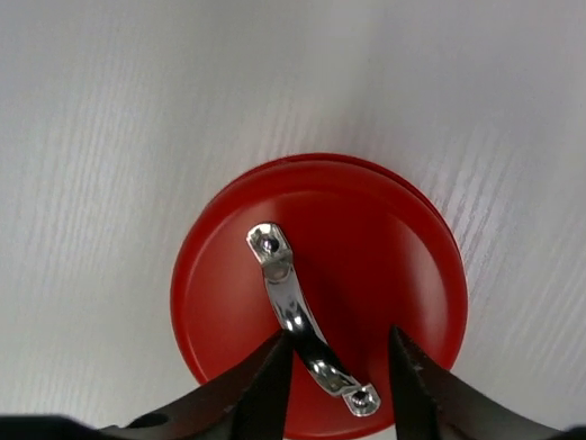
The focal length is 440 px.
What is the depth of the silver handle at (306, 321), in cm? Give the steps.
Physical span ≈ 7.7 cm
Endpoints: (252, 229), (362, 415)
Span in the image = √((362 − 252)² + (415 − 229)²) = 216 px
Distance from the camera = focal length × physical span / span in the image = 440 × 7.7 / 216 = 15.7 cm
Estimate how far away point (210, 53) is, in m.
0.15
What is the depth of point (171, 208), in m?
0.16
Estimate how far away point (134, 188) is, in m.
0.16
